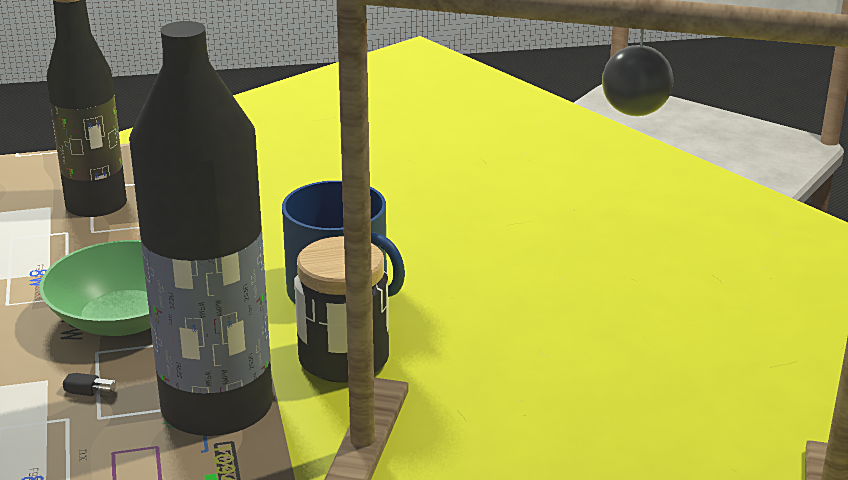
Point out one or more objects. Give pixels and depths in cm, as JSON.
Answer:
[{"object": "bottle", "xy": [202, 243], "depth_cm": 96.7}, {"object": "jar", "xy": [329, 309], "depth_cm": 107.0}]

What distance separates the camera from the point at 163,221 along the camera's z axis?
3.156 ft

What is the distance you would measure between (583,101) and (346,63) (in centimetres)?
148.6

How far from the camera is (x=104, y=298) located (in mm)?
1211

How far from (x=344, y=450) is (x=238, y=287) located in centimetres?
14.4

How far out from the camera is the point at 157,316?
3.325ft

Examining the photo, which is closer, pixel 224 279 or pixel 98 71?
pixel 224 279

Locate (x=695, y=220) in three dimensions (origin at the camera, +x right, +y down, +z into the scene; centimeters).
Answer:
(26.4, -1.9, 134.3)

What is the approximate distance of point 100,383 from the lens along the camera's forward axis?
1090mm

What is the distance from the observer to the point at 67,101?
1285 millimetres

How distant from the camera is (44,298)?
114.8cm

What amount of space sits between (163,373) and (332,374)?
137 mm

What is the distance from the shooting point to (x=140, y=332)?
3.847 feet

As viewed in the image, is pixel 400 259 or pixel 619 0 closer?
pixel 619 0

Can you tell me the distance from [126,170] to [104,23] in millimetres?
2164

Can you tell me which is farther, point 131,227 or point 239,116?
point 131,227

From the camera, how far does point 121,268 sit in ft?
4.03

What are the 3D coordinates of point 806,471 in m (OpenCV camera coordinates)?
(0.277, 0.168, 1.002)
